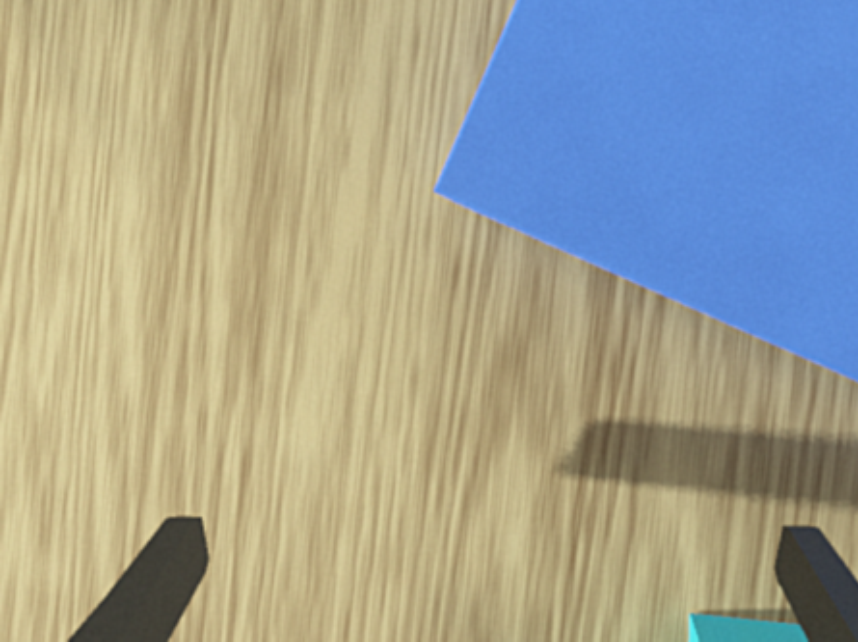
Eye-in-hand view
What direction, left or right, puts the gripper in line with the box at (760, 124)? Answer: right
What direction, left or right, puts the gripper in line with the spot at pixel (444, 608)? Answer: left
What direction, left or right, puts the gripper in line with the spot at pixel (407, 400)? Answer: left
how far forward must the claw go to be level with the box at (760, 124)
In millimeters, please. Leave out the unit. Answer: 24
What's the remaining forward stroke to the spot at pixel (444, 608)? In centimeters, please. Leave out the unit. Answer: 2.0
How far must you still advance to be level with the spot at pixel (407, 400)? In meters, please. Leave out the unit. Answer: 0.036
